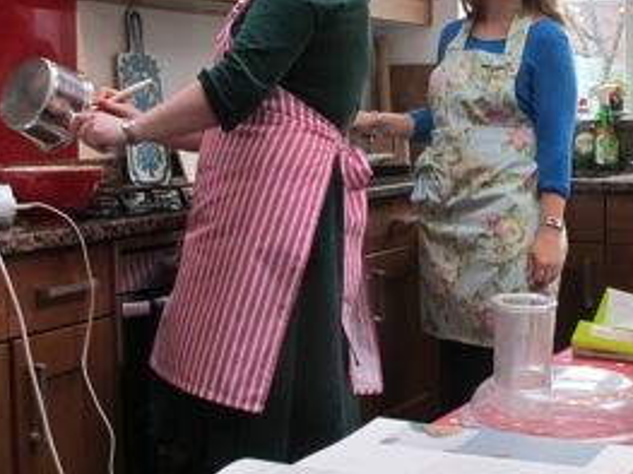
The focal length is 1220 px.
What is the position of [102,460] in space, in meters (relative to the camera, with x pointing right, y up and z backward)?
(-0.39, -0.41, -2.34)

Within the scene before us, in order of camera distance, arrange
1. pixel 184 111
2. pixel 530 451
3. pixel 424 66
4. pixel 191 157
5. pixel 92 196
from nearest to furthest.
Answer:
pixel 530 451
pixel 184 111
pixel 92 196
pixel 191 157
pixel 424 66

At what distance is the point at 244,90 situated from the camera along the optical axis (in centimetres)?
196

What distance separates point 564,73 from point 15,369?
1149 millimetres

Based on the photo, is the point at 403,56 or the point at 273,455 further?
the point at 403,56

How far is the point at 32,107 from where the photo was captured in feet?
7.50

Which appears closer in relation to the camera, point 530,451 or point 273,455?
point 530,451

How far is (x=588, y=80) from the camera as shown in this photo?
406cm

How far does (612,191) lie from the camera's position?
11.3 feet

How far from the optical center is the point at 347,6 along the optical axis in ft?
6.63

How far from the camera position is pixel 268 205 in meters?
2.07

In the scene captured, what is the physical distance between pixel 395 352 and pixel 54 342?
4.18ft

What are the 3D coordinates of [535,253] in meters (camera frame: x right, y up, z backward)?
(0.44, -0.03, -2.43)

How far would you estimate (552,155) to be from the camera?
2399 mm

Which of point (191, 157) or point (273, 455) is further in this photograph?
point (191, 157)

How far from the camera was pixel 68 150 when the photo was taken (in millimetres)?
3035

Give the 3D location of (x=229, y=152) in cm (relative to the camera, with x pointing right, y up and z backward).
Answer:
(-15, 14, -210)

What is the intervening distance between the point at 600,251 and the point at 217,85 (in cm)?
184

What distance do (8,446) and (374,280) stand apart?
4.00 feet

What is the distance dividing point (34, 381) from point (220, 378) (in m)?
0.33

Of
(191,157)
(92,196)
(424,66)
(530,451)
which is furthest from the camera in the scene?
(424,66)

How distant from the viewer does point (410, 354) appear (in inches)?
133

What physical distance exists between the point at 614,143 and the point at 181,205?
5.86 ft
